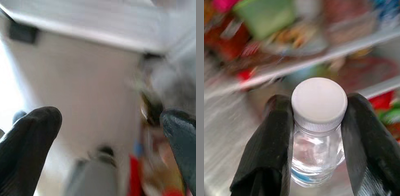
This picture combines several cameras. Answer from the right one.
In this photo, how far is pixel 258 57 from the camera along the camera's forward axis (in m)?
0.349

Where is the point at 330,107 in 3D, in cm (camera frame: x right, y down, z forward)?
(1.4, 0.5, 8.5)

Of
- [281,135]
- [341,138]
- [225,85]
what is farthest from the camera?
[225,85]

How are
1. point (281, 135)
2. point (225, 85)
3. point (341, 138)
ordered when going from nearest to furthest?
point (281, 135) < point (341, 138) < point (225, 85)

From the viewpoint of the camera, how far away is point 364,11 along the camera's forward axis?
33.7 cm

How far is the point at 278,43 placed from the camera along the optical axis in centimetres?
35.6

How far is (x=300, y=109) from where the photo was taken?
0.085m

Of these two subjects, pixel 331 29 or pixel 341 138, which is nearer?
pixel 341 138

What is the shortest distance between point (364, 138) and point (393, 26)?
0.395 m

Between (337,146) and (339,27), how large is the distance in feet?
0.997

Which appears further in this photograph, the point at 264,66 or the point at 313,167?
the point at 264,66

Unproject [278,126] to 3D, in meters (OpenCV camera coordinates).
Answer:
(-0.009, 0.012, 0.072)

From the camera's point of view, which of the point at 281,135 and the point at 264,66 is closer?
the point at 281,135

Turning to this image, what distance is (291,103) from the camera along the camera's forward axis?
88 mm

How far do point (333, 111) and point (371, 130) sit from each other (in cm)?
2.2

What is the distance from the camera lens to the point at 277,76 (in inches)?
13.41

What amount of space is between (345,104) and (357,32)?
0.313 m

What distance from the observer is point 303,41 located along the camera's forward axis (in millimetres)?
342

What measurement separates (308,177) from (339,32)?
0.305m

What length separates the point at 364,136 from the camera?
6.5 cm

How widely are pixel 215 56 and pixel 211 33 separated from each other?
4.3 cm

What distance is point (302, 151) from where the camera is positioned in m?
0.109

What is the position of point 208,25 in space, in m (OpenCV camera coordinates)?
(-0.163, -0.127, 0.305)
